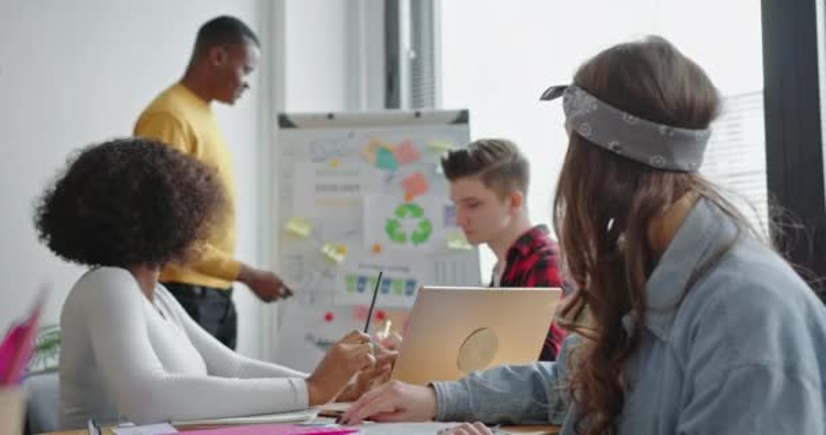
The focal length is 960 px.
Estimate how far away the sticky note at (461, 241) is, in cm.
329.7
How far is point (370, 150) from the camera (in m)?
3.443
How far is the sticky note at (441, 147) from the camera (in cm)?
337.3
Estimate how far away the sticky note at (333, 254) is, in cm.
341.6
